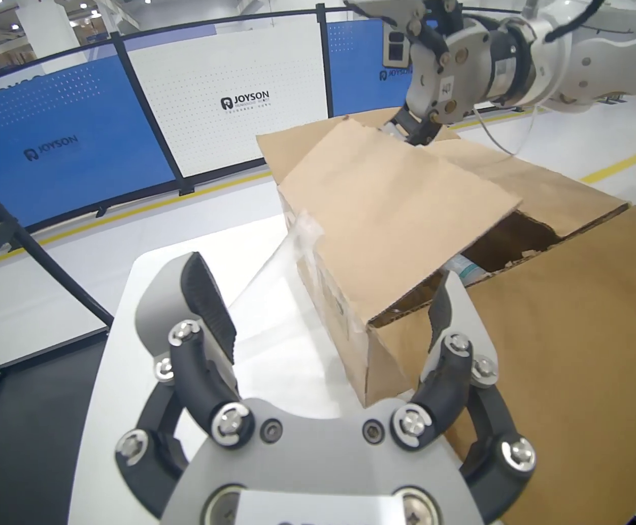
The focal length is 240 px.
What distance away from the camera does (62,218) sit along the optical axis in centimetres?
194.8

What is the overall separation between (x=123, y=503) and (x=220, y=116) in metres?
2.358

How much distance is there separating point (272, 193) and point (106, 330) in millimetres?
1614

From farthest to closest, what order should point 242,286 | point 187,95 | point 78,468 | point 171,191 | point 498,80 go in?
point 171,191 > point 187,95 > point 242,286 > point 78,468 > point 498,80

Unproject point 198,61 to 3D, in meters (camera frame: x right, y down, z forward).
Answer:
(-0.884, -1.477, 1.702)

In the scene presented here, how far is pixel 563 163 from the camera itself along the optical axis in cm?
189.5

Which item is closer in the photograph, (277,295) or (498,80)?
(498,80)

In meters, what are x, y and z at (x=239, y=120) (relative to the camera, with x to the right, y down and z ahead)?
(-0.669, -1.218, 2.039)

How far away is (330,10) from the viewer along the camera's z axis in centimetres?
180.7

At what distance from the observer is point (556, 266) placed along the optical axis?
159 mm

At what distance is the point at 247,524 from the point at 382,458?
0.030 metres

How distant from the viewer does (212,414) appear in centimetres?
6.2

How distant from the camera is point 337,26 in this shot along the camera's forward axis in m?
1.881

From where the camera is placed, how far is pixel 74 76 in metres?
1.477

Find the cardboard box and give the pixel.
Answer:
[341,317]

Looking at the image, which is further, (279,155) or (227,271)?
(227,271)

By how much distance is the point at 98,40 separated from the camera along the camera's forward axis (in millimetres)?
1429

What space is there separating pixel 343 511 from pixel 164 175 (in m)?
2.555
